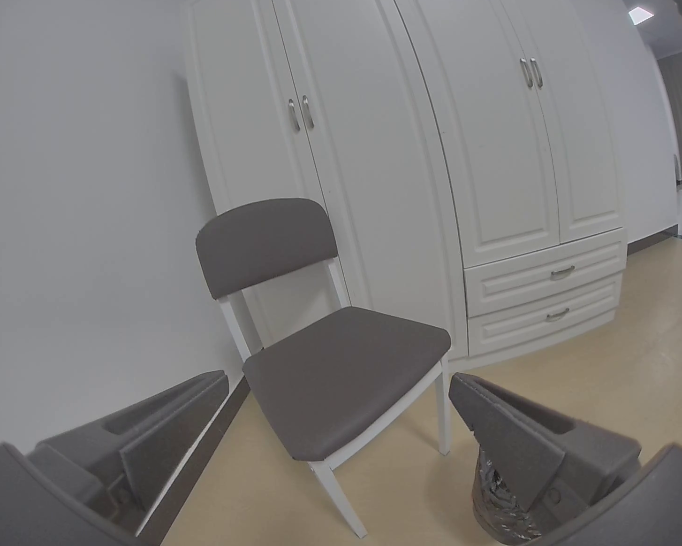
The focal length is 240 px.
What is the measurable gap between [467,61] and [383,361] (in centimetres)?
90.0

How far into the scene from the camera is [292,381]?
0.46 metres

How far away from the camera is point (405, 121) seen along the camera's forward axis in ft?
2.12

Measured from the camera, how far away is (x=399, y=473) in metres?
0.58

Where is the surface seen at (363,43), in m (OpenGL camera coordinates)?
(0.076, 0.715, -0.571)

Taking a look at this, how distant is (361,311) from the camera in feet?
2.29

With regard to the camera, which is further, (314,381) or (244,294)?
(244,294)

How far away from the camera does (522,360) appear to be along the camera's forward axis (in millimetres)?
831

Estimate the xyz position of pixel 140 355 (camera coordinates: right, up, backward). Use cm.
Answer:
(-61.1, -26.2, -59.1)

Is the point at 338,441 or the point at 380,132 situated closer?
the point at 338,441

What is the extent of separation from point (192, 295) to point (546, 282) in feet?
4.46

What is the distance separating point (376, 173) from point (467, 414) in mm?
727

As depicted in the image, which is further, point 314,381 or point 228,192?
point 228,192

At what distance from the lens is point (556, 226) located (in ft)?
2.23

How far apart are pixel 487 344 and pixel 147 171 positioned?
1.45 meters

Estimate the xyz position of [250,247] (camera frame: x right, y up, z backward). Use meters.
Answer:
(-0.230, 0.063, -0.589)

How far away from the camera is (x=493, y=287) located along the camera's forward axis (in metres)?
0.77

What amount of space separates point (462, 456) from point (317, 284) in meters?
0.72

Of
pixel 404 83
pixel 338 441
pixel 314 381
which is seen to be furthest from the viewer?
pixel 404 83

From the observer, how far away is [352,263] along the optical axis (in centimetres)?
80.6

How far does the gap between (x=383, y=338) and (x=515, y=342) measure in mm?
683

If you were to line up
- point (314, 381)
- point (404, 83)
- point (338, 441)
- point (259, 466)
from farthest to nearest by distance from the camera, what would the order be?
point (259, 466), point (404, 83), point (314, 381), point (338, 441)

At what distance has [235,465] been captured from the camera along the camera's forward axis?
69.5 centimetres
